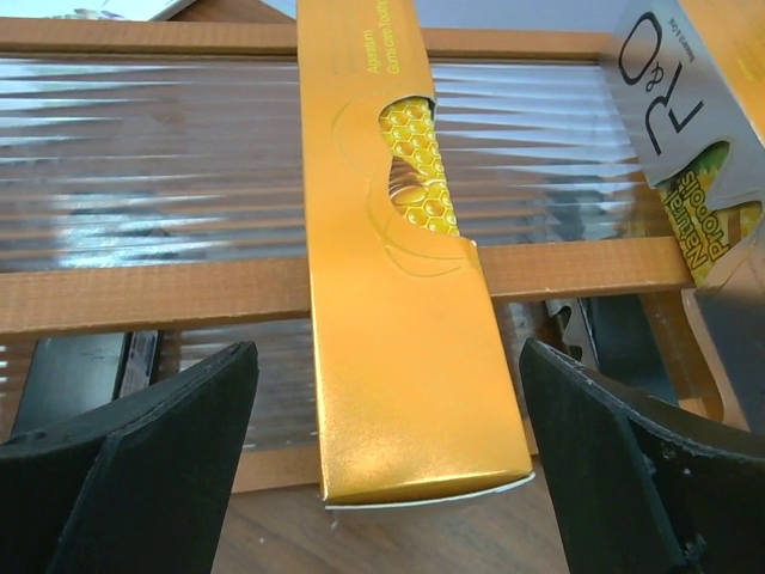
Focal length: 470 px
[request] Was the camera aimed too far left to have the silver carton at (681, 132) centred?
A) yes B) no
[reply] A) yes
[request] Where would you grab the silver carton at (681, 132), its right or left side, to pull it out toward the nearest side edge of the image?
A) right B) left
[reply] A) right
